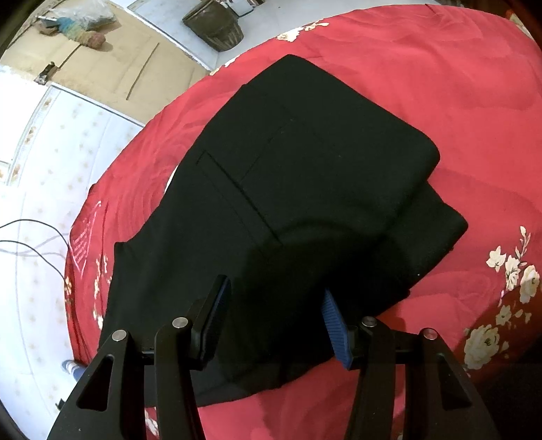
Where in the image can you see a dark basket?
(214, 27)

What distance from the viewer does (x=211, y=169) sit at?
15.3 centimetres

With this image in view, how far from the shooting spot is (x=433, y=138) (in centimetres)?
10.0

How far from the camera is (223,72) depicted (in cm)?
24.7

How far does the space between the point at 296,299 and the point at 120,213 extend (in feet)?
1.049

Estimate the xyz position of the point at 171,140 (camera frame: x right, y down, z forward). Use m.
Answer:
(-0.133, -0.106, 0.250)

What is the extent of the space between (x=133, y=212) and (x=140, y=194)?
2.8 centimetres

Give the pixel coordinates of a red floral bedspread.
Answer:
(466, 96)

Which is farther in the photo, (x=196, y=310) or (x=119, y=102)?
(x=119, y=102)

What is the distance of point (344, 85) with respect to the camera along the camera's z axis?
0.114 metres

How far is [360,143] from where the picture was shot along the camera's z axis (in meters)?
0.104

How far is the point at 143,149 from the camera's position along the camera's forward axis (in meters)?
0.311

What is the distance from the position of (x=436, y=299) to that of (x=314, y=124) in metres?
0.126

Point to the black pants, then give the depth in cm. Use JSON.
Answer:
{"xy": [309, 166], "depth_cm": 11.8}

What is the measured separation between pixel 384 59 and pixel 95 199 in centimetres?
71.7

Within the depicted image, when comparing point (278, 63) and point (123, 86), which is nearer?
point (278, 63)

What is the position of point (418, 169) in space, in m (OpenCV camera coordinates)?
(0.073, -0.026, 0.087)

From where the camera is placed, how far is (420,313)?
90 mm

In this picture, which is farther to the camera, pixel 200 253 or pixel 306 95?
pixel 200 253

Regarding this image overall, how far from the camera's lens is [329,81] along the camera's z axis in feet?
0.389
